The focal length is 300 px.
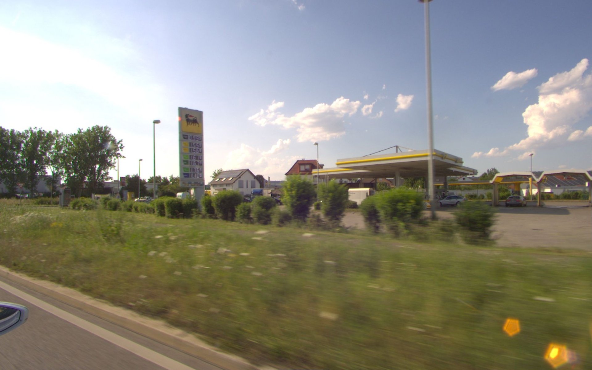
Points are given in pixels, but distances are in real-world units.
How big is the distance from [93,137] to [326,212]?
75511mm

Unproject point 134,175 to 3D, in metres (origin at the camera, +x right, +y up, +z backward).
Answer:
(-37.63, 3.37, -70.44)

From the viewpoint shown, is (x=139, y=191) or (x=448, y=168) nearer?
(x=448, y=168)

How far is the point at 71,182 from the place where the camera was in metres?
68.8

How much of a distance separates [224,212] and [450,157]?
27.2 meters

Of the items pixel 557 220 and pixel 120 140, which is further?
pixel 120 140

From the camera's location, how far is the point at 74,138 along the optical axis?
233 feet

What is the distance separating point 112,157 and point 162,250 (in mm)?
79987

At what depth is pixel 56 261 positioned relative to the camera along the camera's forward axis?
5988mm

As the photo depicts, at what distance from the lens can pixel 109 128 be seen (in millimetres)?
74461

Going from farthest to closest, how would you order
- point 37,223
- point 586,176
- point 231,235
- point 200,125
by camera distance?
point 586,176, point 200,125, point 37,223, point 231,235

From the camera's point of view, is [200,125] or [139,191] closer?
[200,125]

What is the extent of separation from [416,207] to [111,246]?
343 inches

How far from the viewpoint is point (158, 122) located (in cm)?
2634

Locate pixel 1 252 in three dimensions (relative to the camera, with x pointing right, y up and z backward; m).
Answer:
(-6.65, -1.35, -6.82)

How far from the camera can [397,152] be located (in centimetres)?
3801

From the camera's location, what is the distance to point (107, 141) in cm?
7144

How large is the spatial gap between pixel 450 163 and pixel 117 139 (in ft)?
243

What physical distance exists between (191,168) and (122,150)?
6792cm

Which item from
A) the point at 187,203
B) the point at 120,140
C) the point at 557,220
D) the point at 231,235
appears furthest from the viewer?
the point at 120,140

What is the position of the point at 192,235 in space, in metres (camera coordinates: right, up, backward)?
(-2.72, -1.12, -7.90)

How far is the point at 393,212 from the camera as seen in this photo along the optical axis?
9.81 meters

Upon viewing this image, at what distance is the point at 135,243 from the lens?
21.6 ft
